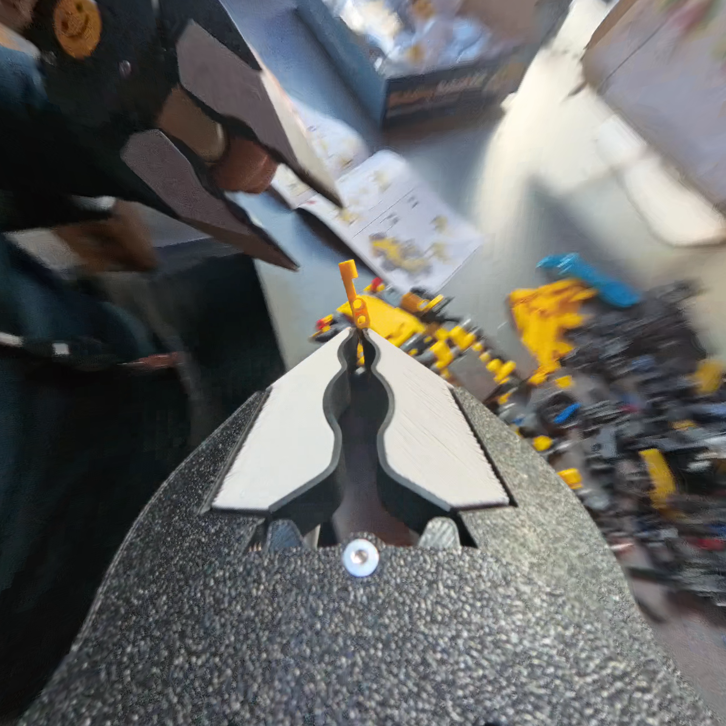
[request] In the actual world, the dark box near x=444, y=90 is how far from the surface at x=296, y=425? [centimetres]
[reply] Around 49 cm, point to point.
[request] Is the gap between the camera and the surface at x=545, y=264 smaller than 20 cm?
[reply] no
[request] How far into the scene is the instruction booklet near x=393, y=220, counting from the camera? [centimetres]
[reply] It's 33 cm away.
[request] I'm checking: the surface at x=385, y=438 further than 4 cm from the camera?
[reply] yes
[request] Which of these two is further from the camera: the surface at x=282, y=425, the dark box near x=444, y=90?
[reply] That's the dark box near x=444, y=90.
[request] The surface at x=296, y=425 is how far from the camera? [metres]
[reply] Its depth is about 0.08 m.
